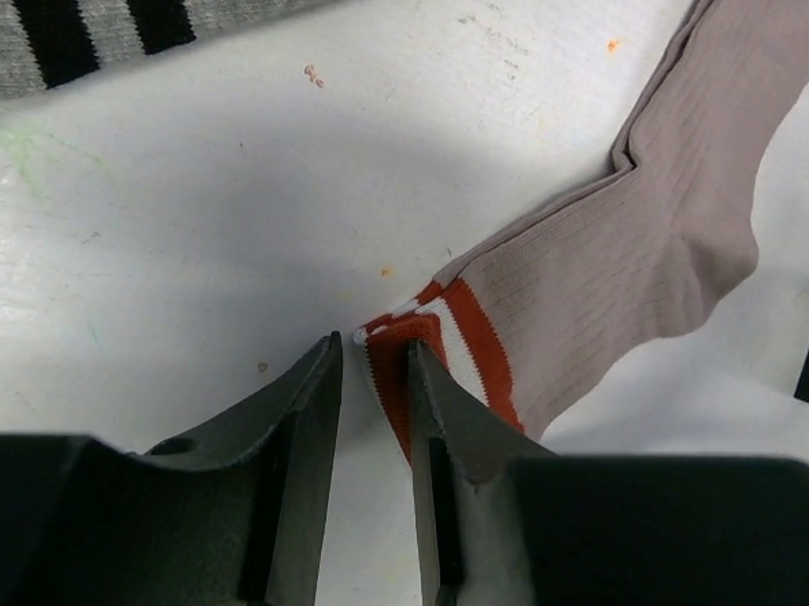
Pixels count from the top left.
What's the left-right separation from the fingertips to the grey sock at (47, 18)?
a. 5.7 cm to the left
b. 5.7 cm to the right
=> a
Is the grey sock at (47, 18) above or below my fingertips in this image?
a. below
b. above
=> b
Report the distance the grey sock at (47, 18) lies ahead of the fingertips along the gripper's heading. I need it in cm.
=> 1.5 cm
